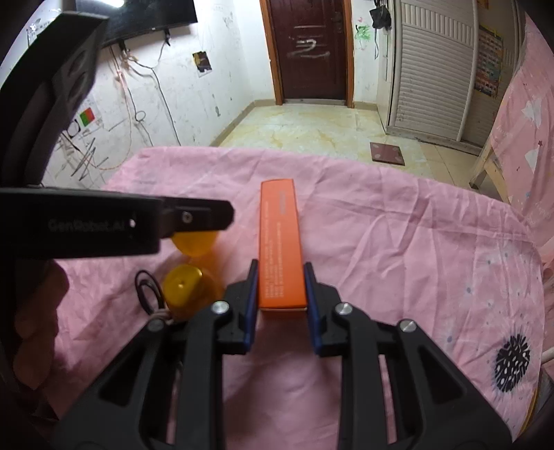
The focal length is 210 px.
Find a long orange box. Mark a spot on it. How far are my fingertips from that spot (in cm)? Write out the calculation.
Where the fingertips would meet: pixel (282, 276), depth ≈ 12.9 cm
Long orange box: pixel (281, 271), depth ≈ 10.5 cm
Ahead = object depth - fingertip depth = 10.5 - 12.9 = -2.4 cm
Right of the fingertips ≈ -0.1 cm
Down from the fingertips ≈ -1.0 cm
Distance = sqrt(ahead^2 + right^2 + down^2) = sqrt((-2.4)^2 + (-0.1)^2 + (-1.0)^2) = 2.6 cm
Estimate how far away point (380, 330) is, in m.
0.07
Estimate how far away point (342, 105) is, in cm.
210.7
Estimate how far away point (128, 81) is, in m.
0.76
